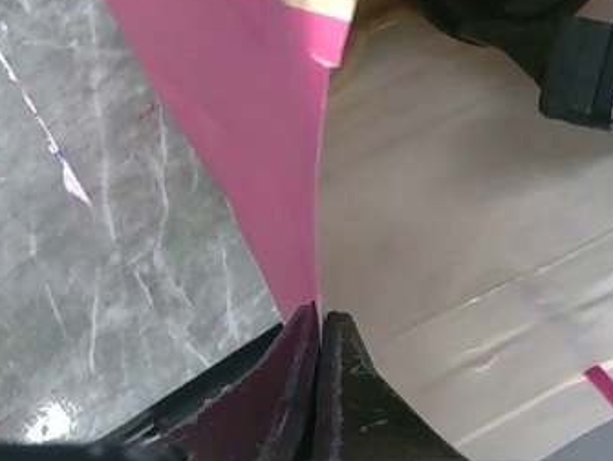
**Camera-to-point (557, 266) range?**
In camera coordinates, point (557, 266) has a depth of 8.7 inches.

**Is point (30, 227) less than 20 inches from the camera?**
yes

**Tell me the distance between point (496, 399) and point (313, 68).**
The distance from point (496, 399) to point (313, 68) is 4.6 inches.

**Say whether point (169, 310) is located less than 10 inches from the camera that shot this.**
no

